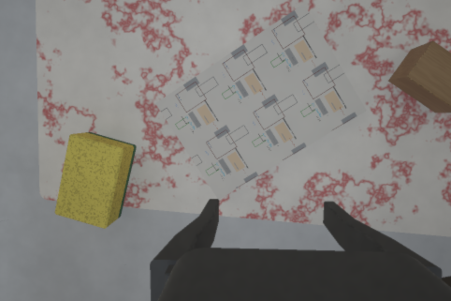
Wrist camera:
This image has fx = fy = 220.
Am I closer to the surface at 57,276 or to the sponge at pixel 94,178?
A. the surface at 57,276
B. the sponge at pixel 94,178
B
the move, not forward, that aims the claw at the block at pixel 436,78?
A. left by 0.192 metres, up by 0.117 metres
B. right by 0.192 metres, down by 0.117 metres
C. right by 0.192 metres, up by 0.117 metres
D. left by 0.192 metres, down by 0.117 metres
C
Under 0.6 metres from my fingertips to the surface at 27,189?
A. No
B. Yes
B
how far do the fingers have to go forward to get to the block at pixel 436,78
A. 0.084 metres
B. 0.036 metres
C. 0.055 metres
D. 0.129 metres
A
